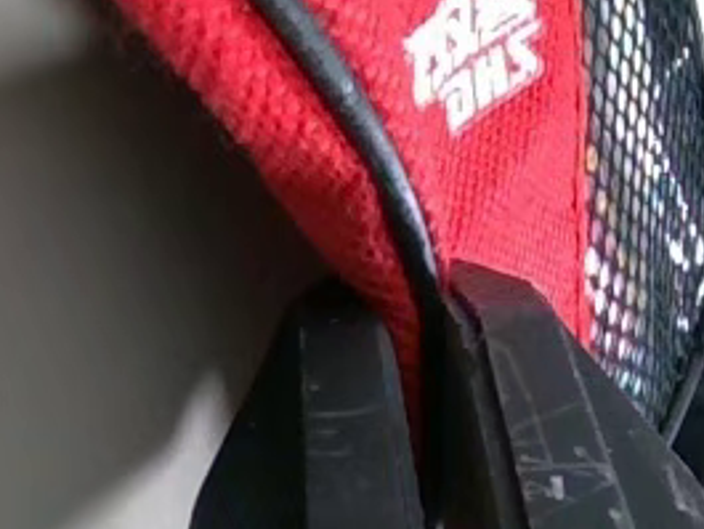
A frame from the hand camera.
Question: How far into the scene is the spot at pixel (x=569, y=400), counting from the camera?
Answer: It's about 73 millimetres away.

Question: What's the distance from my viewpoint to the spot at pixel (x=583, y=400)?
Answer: Roughly 73 millimetres from the viewpoint.

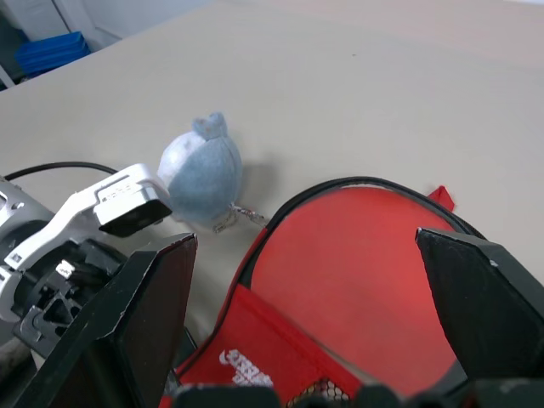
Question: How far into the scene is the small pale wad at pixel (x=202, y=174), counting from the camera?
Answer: It's about 268 millimetres away.

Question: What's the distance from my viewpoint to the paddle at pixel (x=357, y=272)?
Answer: Roughly 243 millimetres from the viewpoint.

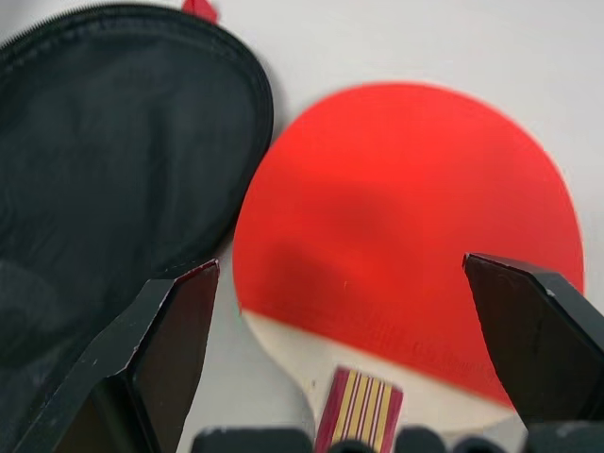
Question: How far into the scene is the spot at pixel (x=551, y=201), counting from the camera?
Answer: It's about 182 millimetres away.

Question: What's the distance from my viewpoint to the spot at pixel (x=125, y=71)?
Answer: Roughly 213 millimetres from the viewpoint.

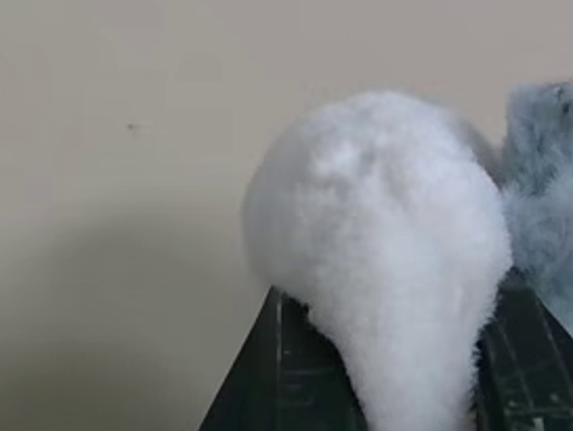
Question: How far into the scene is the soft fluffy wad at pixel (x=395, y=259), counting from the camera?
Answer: It's about 73 millimetres away.

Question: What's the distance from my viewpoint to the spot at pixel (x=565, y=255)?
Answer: Roughly 85 millimetres from the viewpoint.

